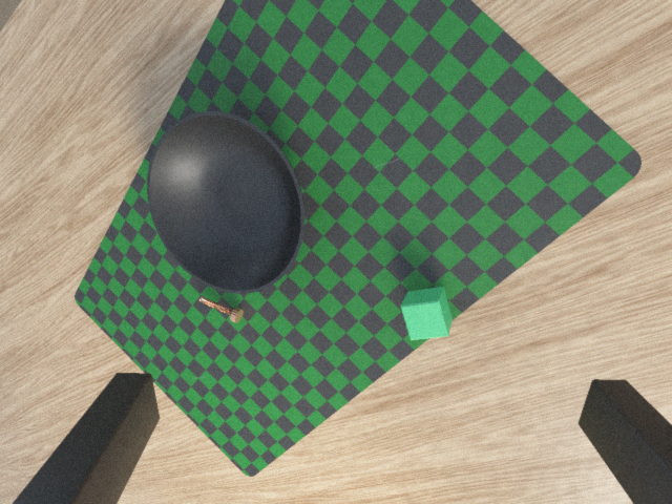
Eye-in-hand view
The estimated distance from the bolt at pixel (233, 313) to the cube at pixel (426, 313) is 19.3 cm.
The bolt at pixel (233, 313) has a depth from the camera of 40.9 cm.
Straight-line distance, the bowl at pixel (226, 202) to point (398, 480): 32.0 cm.
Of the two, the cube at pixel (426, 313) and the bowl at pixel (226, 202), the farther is the bowl.
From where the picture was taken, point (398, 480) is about 41.8 cm away.
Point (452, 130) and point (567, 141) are 7.5 cm apart.
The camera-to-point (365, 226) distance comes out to 34.5 cm.
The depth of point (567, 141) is 27.6 cm.
